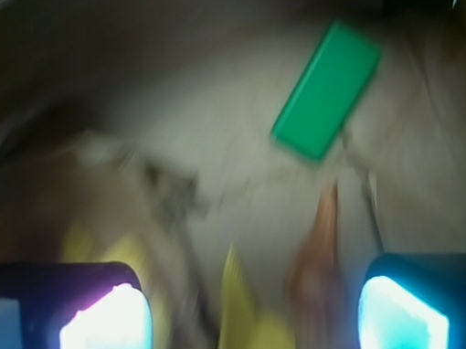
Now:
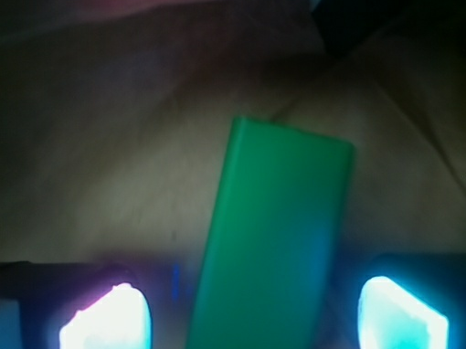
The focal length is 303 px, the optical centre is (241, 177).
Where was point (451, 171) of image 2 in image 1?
[439, 86]
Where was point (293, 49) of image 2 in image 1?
out of view
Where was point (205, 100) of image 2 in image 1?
[320, 5]
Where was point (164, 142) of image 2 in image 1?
[291, 20]
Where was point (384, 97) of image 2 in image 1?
[416, 35]
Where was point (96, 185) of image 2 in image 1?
[248, 30]
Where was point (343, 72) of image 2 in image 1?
[399, 15]
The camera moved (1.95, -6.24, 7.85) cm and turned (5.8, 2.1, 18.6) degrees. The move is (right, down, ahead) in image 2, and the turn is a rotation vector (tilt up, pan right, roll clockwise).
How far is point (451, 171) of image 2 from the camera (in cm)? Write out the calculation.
In image 1: (439, 86)
Lens distortion: too large to triangulate
Estimated depth ≈ 8.9 cm
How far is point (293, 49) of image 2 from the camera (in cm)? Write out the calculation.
In image 1: out of view, so can't triangulate
Estimated depth ≈ 9.3 cm
